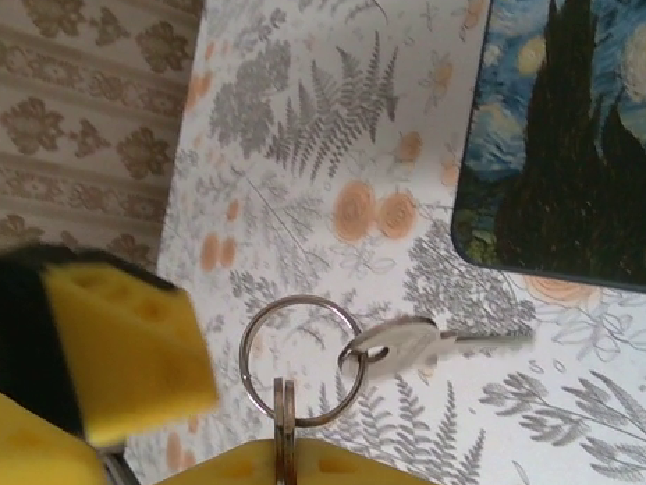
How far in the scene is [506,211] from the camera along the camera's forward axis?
17.4 centimetres

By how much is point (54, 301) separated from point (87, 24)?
2.014ft

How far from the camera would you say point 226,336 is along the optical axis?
0.473 meters

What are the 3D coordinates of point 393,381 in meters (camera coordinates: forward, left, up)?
(0.304, -0.039, -0.077)

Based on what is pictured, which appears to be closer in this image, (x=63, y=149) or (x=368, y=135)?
(x=368, y=135)

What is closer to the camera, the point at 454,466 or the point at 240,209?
the point at 454,466

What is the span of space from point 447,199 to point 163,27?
559 millimetres

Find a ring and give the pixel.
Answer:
(301, 360)

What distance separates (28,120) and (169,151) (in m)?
0.176

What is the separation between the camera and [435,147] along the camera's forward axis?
0.307 metres

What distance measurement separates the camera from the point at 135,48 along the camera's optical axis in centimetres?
68.6

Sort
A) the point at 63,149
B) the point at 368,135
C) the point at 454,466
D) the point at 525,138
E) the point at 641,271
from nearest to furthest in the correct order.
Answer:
the point at 641,271 → the point at 525,138 → the point at 454,466 → the point at 368,135 → the point at 63,149

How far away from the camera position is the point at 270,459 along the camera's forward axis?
0.265 ft

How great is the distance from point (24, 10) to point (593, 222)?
2.212ft

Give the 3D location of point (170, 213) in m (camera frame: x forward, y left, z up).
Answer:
(0.634, 0.181, 0.034)

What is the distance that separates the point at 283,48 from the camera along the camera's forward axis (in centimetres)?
46.8

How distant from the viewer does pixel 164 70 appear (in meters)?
0.710

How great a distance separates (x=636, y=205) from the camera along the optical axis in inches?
5.62
